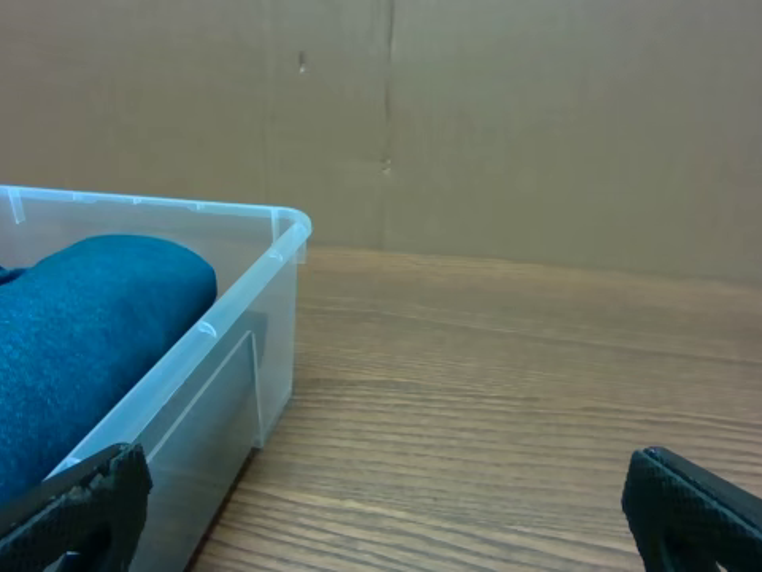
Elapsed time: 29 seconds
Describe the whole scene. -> A clear bin on the left holds a soft, dark blue-teal item and sits on a brown wood-grain surface. A plain tan backdrop stands behind it. Two dark gripper fingers poke in from the lower corners, with nothing between them.
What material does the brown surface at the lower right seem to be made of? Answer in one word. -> Wood
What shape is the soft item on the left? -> Rounded, like a roll
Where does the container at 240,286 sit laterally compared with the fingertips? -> 7.4 cm left
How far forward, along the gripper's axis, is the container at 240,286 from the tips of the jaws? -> approx. 16.3 cm
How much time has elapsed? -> 29 seconds
